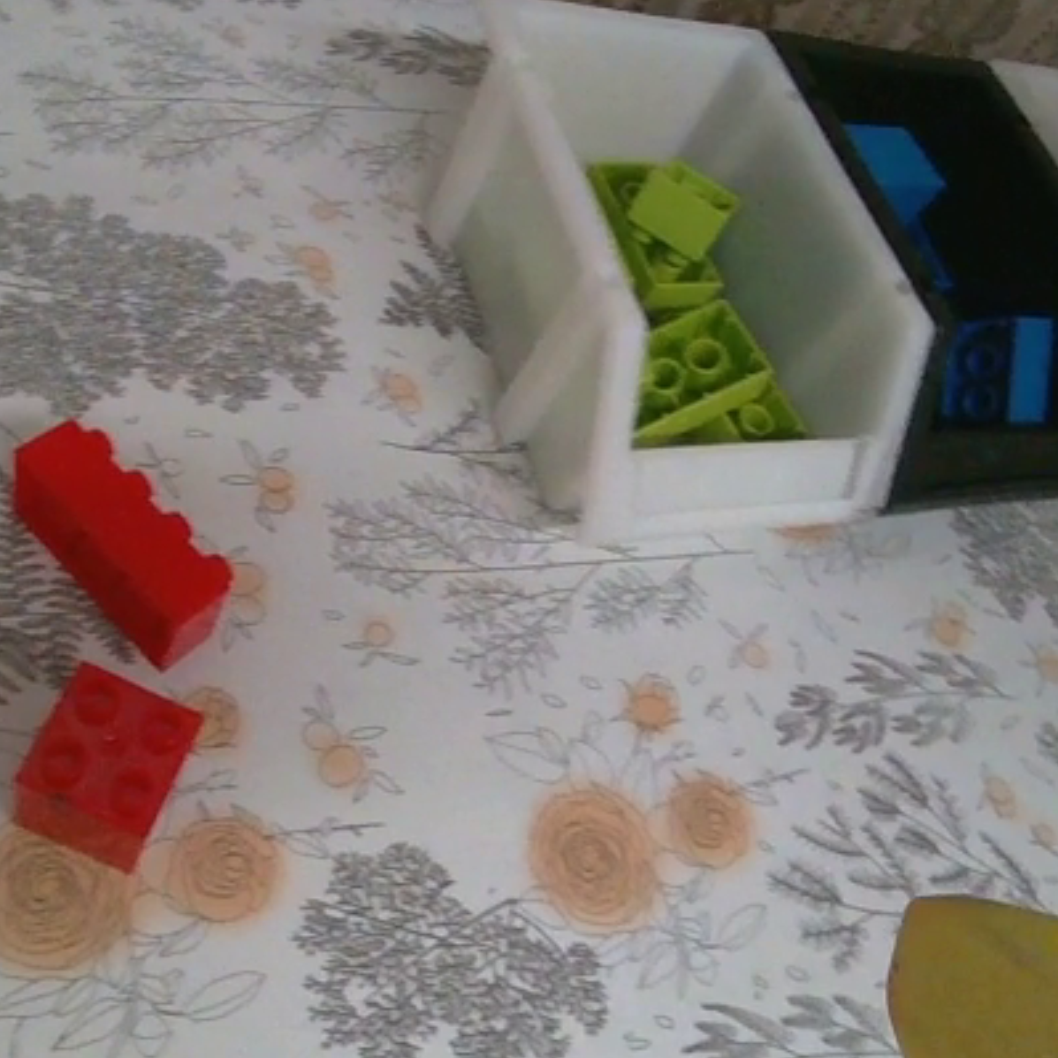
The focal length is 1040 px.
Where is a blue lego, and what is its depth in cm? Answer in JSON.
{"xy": [889, 149], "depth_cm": 39.6}
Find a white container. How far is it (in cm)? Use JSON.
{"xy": [589, 83], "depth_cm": 37.0}
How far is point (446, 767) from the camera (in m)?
0.294
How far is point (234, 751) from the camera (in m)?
0.278
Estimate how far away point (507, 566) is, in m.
0.333
